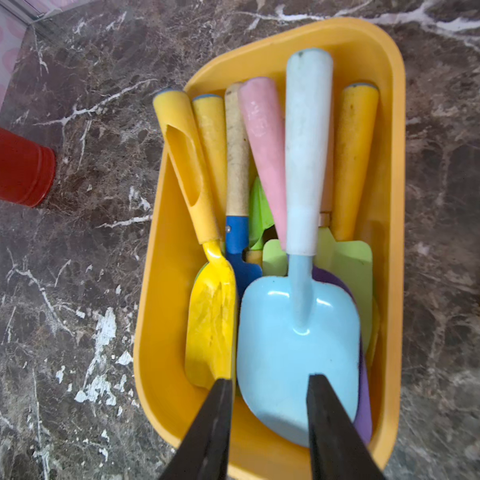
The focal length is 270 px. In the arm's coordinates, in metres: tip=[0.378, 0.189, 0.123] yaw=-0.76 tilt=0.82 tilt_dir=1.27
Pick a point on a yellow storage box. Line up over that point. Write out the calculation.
Yellow storage box: pixel (158, 332)
Spot straight below the gripper: (312, 366)
Offset right in the picture ≈ -0.113 m
Offset up in the picture ≈ 0.014 m
Picture right, in the arm's axes = (cos(yaw), sin(yaw)) = (cos(-0.76), sin(-0.76)) = (0.725, -0.689)
Picture up, in the arm's axes = (-sin(yaw), cos(yaw)) = (0.689, 0.725)
Move = offset right × picture right + offset up × picture up = -0.113 × (0.725, -0.689) + 0.014 × (0.689, 0.725) = (-0.072, 0.088) m
New position = tip + move = (0.378, 0.189) + (-0.072, 0.088) = (0.306, 0.277) m
Distance to move = √((-0.072)² + 0.088²) = 0.114 m
Already lined up (within 0.02 m)? 0.114 ≥ 0.02, so no
